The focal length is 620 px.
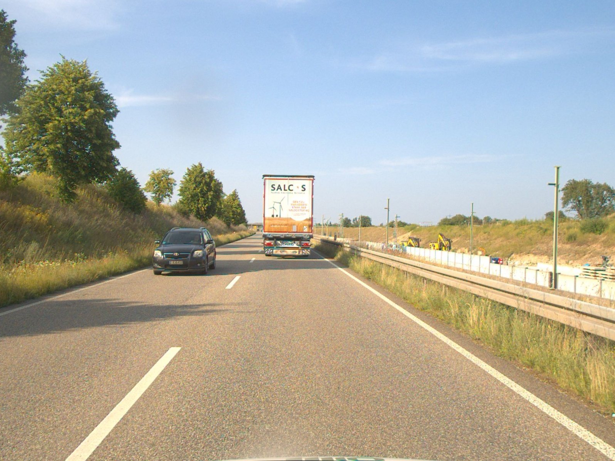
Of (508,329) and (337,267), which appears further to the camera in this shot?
(337,267)

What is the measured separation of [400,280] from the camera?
1549 cm

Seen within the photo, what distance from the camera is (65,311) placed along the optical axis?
11.6 meters

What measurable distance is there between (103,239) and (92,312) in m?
21.3

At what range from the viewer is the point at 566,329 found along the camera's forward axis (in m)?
7.83

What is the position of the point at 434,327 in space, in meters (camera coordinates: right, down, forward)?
(1.99, 1.47, 9.81)

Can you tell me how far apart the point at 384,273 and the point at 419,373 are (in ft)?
36.5

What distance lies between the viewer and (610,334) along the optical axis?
6351 mm

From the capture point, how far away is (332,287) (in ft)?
53.8

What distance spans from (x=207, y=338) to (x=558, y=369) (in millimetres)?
4535

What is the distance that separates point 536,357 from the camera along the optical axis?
23.1ft

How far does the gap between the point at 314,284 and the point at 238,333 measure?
8.26 metres

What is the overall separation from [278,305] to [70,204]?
24293 millimetres

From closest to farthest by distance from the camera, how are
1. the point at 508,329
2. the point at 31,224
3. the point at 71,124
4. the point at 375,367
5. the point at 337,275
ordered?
the point at 375,367 → the point at 508,329 → the point at 337,275 → the point at 31,224 → the point at 71,124

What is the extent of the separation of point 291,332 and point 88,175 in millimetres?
26946

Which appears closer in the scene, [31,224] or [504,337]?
[504,337]

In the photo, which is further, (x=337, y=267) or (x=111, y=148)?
(x=111, y=148)

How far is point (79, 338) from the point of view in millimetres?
8714

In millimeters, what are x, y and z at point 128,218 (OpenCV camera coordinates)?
(-12593, -817, 43701)

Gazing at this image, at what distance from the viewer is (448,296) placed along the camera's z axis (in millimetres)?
11435

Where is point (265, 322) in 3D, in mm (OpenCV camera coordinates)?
(-701, 1465, 10334)

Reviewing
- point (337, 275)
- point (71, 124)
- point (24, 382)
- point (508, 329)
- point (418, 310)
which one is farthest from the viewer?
point (71, 124)

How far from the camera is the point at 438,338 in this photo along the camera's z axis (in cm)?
899
